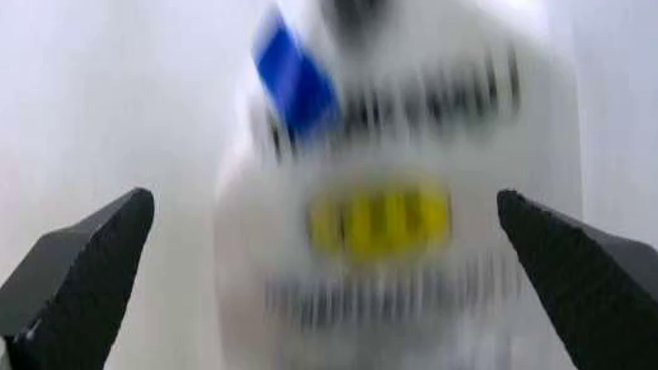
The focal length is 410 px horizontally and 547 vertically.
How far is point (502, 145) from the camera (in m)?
0.365
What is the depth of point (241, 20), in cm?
46.5
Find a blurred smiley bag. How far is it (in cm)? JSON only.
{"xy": [398, 215], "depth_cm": 41.6}
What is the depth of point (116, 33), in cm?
53.7
